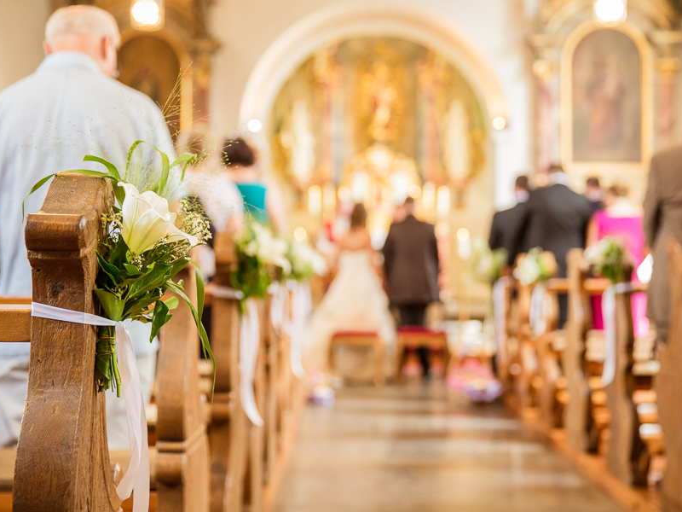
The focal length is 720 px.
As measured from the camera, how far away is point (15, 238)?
2236 millimetres

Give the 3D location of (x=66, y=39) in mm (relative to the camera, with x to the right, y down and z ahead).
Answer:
(-904, -710, 2380)

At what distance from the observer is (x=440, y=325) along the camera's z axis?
1034cm

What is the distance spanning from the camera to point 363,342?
7.46 meters

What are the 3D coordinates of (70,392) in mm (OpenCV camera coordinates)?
(-419, 211, 1122)

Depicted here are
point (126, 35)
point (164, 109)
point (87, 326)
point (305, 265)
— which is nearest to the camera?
point (87, 326)

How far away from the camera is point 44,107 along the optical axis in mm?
2261

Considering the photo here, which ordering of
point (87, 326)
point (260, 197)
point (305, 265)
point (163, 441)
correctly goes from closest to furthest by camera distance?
point (87, 326)
point (163, 441)
point (260, 197)
point (305, 265)

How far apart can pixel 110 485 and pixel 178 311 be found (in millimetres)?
660

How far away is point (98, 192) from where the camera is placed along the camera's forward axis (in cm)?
119

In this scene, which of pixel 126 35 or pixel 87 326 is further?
pixel 126 35

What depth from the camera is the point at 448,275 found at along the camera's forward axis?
1226 cm

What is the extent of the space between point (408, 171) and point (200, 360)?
990 cm

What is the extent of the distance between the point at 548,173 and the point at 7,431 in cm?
520

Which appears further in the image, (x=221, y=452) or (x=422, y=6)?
(x=422, y=6)

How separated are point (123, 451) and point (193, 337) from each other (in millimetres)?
332

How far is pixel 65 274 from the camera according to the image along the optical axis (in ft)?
3.73

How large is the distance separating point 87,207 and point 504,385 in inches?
232

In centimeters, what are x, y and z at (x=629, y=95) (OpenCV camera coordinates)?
(451, -251, 1126)

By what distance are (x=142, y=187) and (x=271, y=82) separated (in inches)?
416

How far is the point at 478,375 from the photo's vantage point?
6.35m

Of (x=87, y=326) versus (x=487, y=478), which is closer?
(x=87, y=326)

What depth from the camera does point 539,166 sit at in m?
11.0
